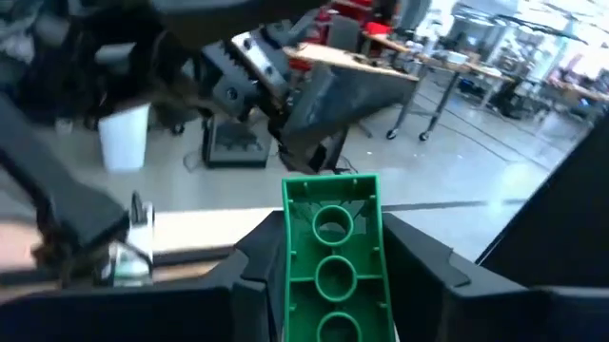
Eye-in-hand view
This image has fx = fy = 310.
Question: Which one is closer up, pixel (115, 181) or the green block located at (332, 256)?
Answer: the green block located at (332, 256)

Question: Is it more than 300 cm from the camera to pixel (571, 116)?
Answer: yes

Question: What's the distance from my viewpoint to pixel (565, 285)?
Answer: 106 cm

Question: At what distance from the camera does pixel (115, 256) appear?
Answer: 46 cm

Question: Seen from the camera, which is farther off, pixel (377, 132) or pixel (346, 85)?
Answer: pixel (377, 132)

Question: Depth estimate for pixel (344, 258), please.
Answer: 9 cm

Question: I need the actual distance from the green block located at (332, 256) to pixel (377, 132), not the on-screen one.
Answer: 365 cm

